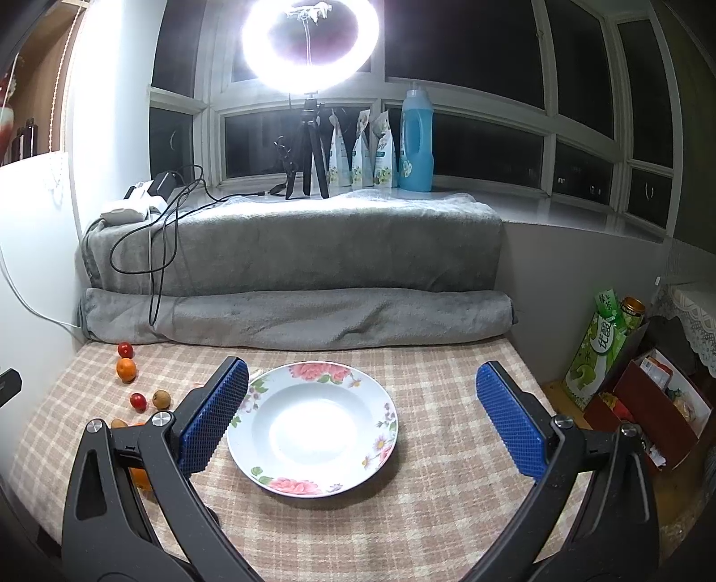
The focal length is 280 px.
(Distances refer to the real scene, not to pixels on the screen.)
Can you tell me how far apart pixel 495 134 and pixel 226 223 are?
3.968ft

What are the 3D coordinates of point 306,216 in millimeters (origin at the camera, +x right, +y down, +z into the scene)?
(-76, -94, 380)

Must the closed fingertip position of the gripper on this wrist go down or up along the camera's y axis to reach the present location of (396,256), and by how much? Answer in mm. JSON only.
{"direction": "up", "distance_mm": 75}

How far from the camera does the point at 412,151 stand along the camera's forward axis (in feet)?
2.097

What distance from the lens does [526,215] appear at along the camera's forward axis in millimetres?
464

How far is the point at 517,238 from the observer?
0.412 m

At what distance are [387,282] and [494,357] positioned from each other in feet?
0.674

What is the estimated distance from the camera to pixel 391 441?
0.230 meters

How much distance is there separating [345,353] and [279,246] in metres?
0.186

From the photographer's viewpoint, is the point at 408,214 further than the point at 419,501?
Yes

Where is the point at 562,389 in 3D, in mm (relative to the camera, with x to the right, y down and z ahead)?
(553, 293, 563)

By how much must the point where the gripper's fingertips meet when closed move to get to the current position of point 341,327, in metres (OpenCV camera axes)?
(-0.028, 0.030, 0.271)

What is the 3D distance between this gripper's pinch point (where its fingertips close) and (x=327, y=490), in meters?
0.151

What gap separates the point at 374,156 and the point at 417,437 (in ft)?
2.285

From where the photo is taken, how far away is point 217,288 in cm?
41.4

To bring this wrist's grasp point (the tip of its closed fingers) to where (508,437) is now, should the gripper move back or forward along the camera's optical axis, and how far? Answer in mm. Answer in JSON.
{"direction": "back", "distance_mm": 54}

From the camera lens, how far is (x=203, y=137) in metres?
0.891

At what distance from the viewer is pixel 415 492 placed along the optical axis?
0.201 m

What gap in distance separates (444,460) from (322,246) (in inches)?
12.66

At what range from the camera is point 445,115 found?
987 millimetres

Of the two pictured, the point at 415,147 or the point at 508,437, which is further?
the point at 415,147

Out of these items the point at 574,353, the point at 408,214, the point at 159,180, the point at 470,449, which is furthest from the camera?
the point at 574,353

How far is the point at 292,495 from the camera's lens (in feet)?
0.569

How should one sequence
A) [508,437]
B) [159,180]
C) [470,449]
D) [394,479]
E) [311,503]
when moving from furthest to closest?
[159,180] → [470,449] → [394,479] → [311,503] → [508,437]

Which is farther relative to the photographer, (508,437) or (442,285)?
(442,285)

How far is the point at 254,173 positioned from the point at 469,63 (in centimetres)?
109.2

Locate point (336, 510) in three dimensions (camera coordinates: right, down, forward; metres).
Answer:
(-0.021, 0.205, 0.185)
